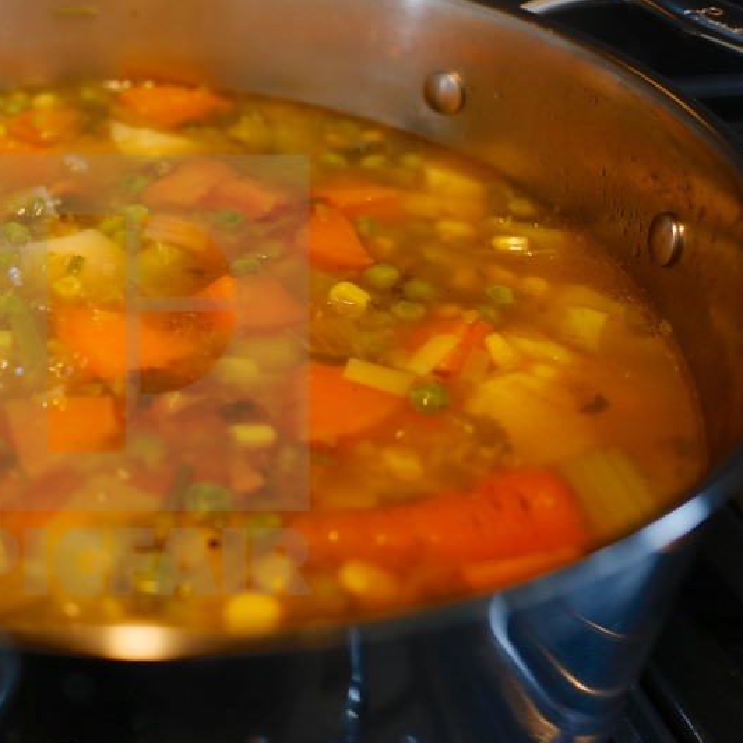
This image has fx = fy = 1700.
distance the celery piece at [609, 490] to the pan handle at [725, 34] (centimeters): 11.9
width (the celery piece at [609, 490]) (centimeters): 1.6
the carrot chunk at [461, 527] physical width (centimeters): 2.1
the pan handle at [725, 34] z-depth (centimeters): 42.1
